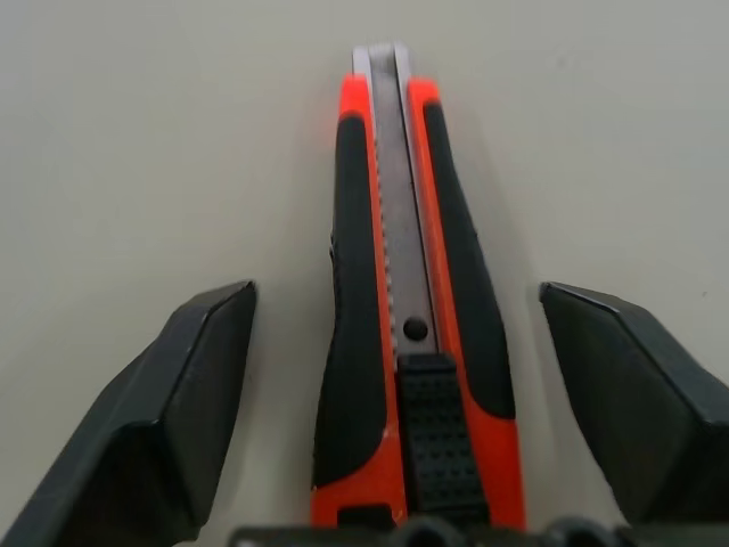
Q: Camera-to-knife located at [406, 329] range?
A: I'd say 3.6 in.
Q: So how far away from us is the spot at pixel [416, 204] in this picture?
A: 4.1 in from the camera.
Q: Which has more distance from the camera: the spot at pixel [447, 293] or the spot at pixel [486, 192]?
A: The spot at pixel [486, 192] is more distant.
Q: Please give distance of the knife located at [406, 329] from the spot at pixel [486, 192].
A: Roughly 2.2 in.
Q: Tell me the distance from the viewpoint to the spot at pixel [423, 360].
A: The spot at pixel [423, 360] sits about 3.2 in away.
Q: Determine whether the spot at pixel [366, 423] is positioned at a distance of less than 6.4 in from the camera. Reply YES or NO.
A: YES
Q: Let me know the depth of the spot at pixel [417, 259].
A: It's 3.8 in away.
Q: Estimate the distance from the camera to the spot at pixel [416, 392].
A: Depth: 3.1 in.
